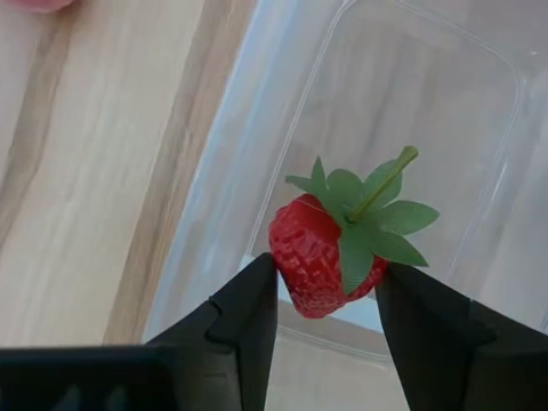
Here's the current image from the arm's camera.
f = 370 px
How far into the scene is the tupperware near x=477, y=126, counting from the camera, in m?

Looks like 0.140 metres.

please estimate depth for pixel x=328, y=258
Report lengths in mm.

That's 86 millimetres.

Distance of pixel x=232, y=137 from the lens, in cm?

13.5 centimetres, roughly.

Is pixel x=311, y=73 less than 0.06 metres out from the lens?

No

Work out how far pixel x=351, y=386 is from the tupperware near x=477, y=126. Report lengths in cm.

Just about 11.6 centimetres.

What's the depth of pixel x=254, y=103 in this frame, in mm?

134 millimetres, roughly.

